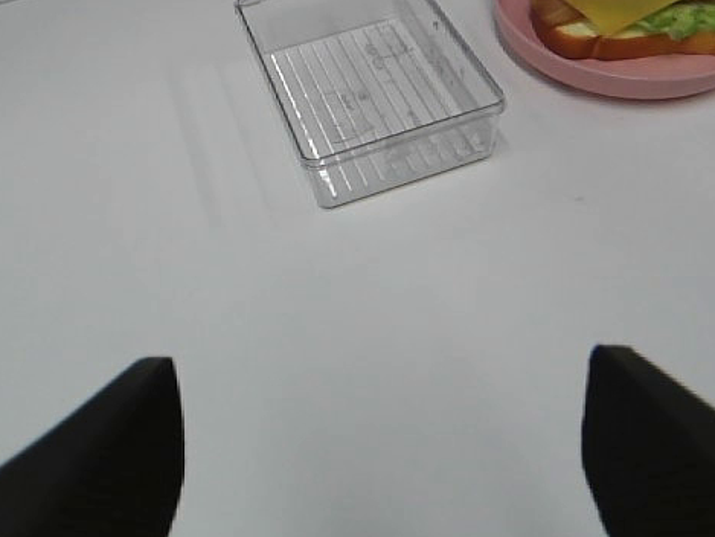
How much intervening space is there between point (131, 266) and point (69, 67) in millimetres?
217

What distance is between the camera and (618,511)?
109mm

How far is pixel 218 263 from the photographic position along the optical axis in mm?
460

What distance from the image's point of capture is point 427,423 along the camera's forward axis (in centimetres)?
38.6

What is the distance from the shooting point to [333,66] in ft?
1.847

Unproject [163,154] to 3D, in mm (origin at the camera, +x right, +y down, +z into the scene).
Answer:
(-134, -79, 520)

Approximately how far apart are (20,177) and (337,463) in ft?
0.995

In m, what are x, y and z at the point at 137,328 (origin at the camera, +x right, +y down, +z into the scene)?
(-0.124, 0.034, 0.436)

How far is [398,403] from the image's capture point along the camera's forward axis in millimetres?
394

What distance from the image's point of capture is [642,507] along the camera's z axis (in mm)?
102

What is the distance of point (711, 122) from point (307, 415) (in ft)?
1.077

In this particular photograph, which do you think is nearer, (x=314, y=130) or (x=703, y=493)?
(x=703, y=493)

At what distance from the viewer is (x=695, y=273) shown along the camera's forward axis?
1.395 feet

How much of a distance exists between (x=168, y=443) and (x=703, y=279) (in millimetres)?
379

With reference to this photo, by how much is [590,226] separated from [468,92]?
0.128 m

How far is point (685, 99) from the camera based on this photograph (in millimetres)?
508

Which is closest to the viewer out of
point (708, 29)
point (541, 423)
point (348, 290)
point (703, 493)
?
point (703, 493)

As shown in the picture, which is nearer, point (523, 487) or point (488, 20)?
point (523, 487)

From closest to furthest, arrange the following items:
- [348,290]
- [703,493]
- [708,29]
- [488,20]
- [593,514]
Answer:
[703,493]
[593,514]
[348,290]
[708,29]
[488,20]

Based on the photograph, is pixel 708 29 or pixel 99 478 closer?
pixel 99 478

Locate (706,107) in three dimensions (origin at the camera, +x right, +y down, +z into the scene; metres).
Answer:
(0.238, -0.109, 0.503)

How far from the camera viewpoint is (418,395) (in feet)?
1.297
